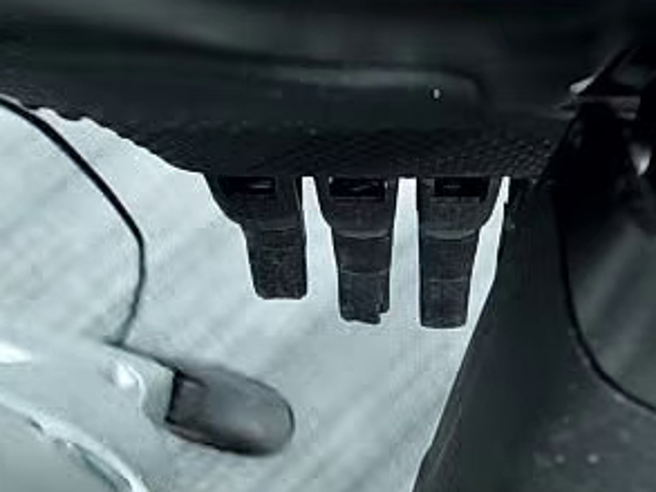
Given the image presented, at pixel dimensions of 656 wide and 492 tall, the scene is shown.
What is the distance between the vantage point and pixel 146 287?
1.946 feet

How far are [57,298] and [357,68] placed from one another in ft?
1.892

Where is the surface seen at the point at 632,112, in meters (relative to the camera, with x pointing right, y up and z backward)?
(0.028, 0.012, -0.061)

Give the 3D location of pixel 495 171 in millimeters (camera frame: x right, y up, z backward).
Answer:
(24, 11, -94)

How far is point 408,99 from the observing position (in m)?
0.063

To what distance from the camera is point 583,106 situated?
63 millimetres

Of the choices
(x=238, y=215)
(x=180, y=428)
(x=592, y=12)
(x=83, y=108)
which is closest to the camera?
(x=592, y=12)

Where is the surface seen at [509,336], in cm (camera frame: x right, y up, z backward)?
(1.7, -0.9, -6.2)

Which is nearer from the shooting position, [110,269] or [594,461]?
[594,461]

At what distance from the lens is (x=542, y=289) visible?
0.058 meters

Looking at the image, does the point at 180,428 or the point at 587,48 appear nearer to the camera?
the point at 587,48

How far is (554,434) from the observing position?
57 mm

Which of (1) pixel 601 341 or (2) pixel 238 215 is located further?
(2) pixel 238 215

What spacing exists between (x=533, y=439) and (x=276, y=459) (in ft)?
1.796

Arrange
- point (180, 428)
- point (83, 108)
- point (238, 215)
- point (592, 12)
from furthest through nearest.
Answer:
1. point (180, 428)
2. point (238, 215)
3. point (83, 108)
4. point (592, 12)

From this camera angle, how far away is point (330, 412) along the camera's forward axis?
58.4 cm

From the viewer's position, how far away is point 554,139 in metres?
0.081

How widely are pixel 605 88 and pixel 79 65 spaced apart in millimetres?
47

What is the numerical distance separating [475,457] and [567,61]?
0.038 meters

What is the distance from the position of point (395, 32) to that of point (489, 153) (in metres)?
0.036

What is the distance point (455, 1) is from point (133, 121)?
37mm

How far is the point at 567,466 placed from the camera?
0.058 metres

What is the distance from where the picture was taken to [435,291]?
18.6cm
